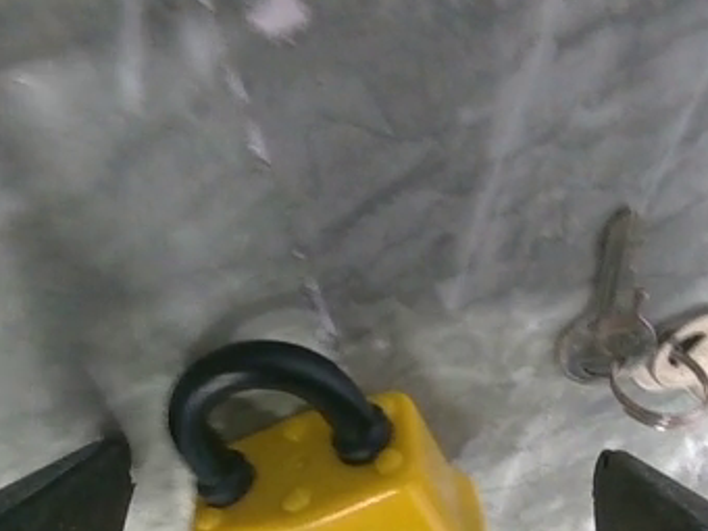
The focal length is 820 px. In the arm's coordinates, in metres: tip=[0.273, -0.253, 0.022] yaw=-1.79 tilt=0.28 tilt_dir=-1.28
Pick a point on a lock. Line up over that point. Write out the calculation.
Lock: at (338, 517)
Spot straight below the gripper: (360, 462)
Gap right in the image ≈ -0.007 m
Gap up in the image ≈ 0.005 m (measured parallel to the ground, though from here the point appears below the landing spot)
Image right, in the arm's axes = (cos(yaw), sin(yaw)) = (cos(-1.79), sin(-1.79)) = (-0.217, -0.976)
Image up, in the arm's axes = (-sin(yaw), cos(yaw)) = (0.976, -0.217)
Move = gap right × image right + gap up × image up = -0.007 × (-0.217, -0.976) + 0.005 × (0.976, -0.217) = (0.006, 0.006) m
Goal = tip + move = (0.273, -0.253) + (0.006, 0.006) = (0.279, -0.247) m
Distance to move = √(0.006² + 0.006²) = 0.008 m
Lined up to begin with (within 0.02 m)? 0.008 < 0.02, so yes
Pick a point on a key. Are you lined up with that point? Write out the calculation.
Key: at (611, 334)
Spot straight below the gripper: (360, 462)
Gap right in the image ≈ 0.051 m
Gap up in the image ≈ 0.012 m
Image right, in the arm's axes = (cos(yaw), sin(yaw)) = (cos(-1.79), sin(-1.79)) = (-0.217, -0.976)
Image up, in the arm's axes = (-sin(yaw), cos(yaw)) = (0.976, -0.217)
Move = gap right × image right + gap up × image up = 0.051 × (-0.217, -0.976) + 0.012 × (0.976, -0.217) = (0.001, -0.052) m
Goal = tip + move = (0.273, -0.253) + (0.001, -0.052) = (0.274, -0.305) m
Distance to move = √(0.001² + (-0.052)²) = 0.052 m
Lined up (within 0.02 m)? 0.052 ≥ 0.02, so no
